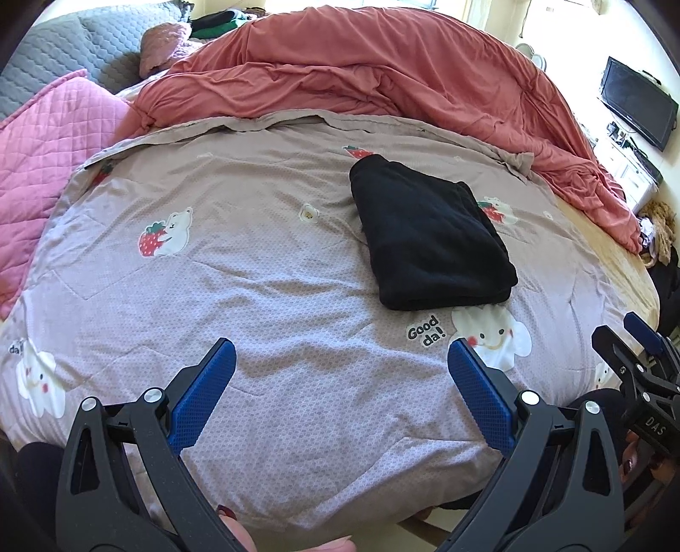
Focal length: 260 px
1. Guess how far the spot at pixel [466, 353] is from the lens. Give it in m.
About 0.096 meters.
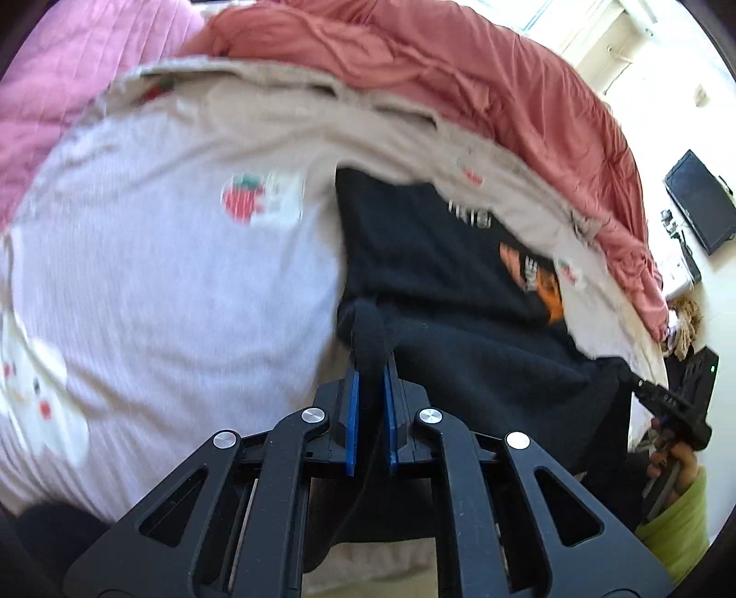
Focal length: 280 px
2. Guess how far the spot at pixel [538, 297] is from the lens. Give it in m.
About 0.352 meters.
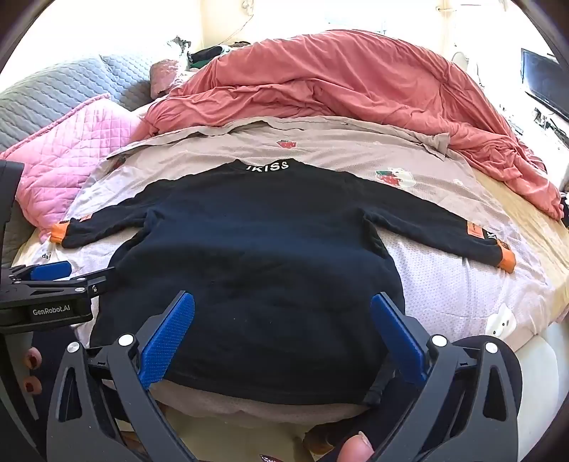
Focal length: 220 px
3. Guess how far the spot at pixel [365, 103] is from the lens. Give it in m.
About 0.615 meters.
